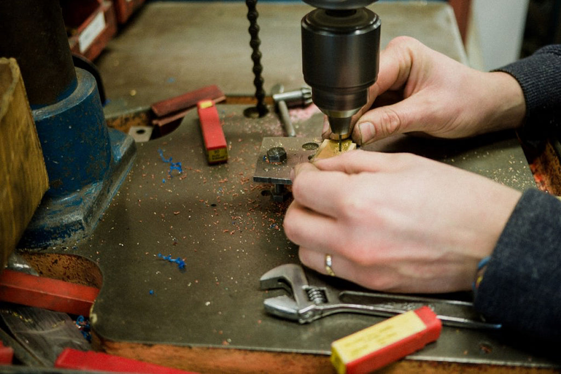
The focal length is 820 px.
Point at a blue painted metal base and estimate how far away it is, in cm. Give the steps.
Position in the image: (76, 166)
Edges: (62, 241), (93, 78)
Size in the image = √((93 − 62)² + (241 − 78)²) = 166 px
Real size ≈ 11.7 cm
Depth = focal length × real size ÷ size in the image = 820 × 11.7 ÷ 166 = 57.8 cm
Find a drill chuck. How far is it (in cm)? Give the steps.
Position in the image: (340, 61)
Edges: (340, 137), (341, 9)
Size in the image = √((341 − 340)² + (137 − 9)²) = 128 px
Real size ≈ 7.8 cm
Depth = focal length × real size ÷ size in the image = 820 × 7.8 ÷ 128 = 50.0 cm
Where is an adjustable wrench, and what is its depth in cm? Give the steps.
Position in the image: (354, 300)
Edges: (261, 288), (500, 326)
Size in the image = √((500 − 261)² + (326 − 288)²) = 242 px
Real size ≈ 14.9 cm
Depth = focal length × real size ÷ size in the image = 820 × 14.9 ÷ 242 = 50.5 cm
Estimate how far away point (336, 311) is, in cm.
50.6
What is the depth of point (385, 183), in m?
0.493
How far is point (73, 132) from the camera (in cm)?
56.3
